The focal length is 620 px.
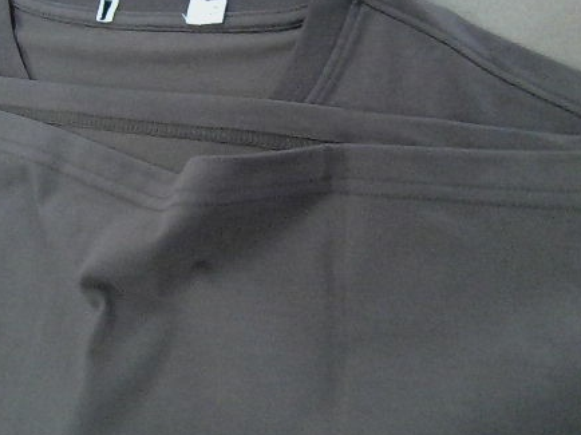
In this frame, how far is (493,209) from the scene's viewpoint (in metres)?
0.250

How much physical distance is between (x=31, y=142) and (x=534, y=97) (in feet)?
0.770

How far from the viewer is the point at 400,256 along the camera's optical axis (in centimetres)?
25.7

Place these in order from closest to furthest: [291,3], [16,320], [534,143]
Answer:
1. [534,143]
2. [291,3]
3. [16,320]

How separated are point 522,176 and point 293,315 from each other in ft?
0.353

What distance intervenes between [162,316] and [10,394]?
0.091m

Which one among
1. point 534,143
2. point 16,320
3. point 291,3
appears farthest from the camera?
point 16,320

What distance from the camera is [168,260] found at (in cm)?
28.3

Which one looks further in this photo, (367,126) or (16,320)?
(16,320)

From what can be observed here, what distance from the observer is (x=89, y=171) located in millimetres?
296

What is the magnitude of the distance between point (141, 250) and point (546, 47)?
0.193 m

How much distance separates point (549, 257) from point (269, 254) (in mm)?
110

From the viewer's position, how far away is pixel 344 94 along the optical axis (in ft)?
0.877

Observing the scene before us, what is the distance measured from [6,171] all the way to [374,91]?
190mm

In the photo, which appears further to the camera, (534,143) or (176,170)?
(176,170)

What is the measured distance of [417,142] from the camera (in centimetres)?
25.9

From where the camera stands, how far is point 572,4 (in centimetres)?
24.6

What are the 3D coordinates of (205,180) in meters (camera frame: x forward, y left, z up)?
(0.275, 0.038, 0.017)

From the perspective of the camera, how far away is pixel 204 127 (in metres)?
0.283

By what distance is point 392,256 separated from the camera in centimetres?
25.8

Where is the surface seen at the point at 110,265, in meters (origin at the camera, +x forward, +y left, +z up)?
(0.290, 0.085, -0.023)

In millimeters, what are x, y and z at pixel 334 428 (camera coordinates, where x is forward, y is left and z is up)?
(259, -17, -86)
